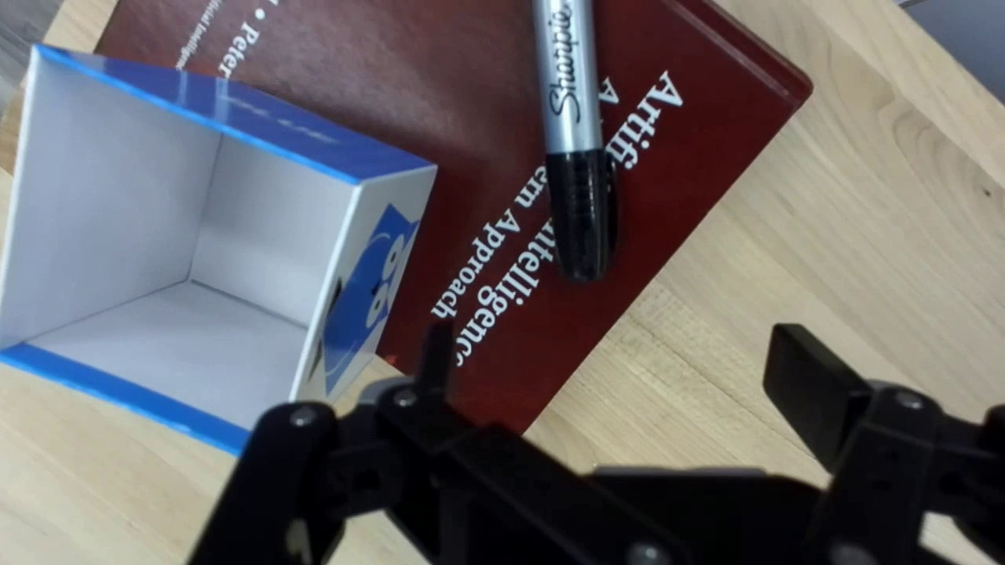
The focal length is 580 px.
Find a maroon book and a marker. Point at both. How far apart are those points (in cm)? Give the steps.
Maroon book: pixel (413, 69), depth ≈ 22.6 cm
Marker: pixel (577, 162), depth ≈ 20.8 cm
Gap in the image plane ≈ 7.4 cm
Depth gap = 22.6 − 20.8 = 1.8 cm
Total distance = √(gap in the image plane² + depth gap²) = √(7.4² + 1.8²) = 7.6 cm
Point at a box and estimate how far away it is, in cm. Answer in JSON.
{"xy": [214, 216], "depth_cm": 24.6}
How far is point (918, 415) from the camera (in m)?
0.112
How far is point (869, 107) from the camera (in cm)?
24.8
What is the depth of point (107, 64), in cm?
15.7
